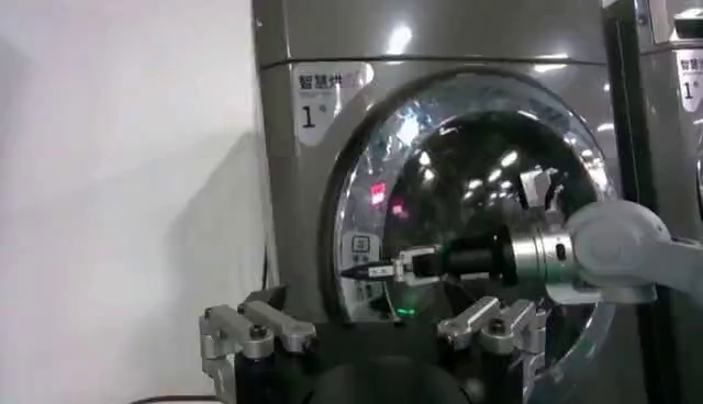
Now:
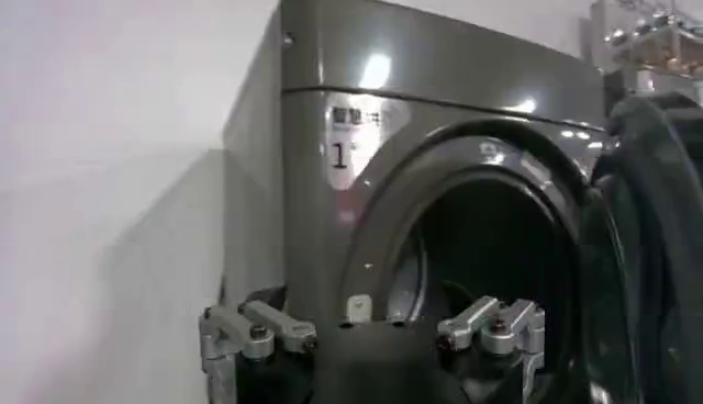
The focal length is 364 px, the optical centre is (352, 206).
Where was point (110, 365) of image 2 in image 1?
[184, 317]
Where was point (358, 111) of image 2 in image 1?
[323, 76]
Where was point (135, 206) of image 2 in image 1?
[189, 187]
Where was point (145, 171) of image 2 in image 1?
[194, 156]
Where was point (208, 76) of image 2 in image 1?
[237, 65]
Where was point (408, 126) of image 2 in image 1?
[371, 83]
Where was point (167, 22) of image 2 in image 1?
[198, 22]
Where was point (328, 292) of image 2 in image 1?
[309, 232]
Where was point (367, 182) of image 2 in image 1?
[337, 136]
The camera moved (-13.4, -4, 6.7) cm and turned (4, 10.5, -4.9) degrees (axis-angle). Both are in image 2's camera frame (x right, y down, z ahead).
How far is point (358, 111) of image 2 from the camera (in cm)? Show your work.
Same point in image 1: (323, 76)
Lens distortion: small
With the camera's turn undone = (323, 76) rotated by (-4, -10.5, 4.9) degrees = (266, 96)
Disparity in x = 266 - 358 = -92 px
Pixels from centre = 266 - 352 = -86 px
Depth = (focal length * move right - pixels from centre * move ahead) / disparity = (364 * (-13.4) - (-86) * 6.7) / (-92) = (-4877.6 - (-576.2)) / (-92) = -4301.4 / (-92) = 46.8 cm
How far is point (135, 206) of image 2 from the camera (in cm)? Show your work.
Same point in image 1: (189, 187)
Lens distortion: small
With the camera's turn undone = (189, 187) rotated by (-4, -10.5, 4.9) degrees = (103, 193)
Disparity in x = 103 - 135 = -32 px
Pixels from centre = 103 - 352 = -249 px
Depth = (focal length * move right - pixels from centre * move ahead) / disparity = (364 * (-13.4) - (-249) * 6.7) / (-32) = (-4877.6 - (-1668.3)) / (-32) = -3209.3 / (-32) = 100.3 cm
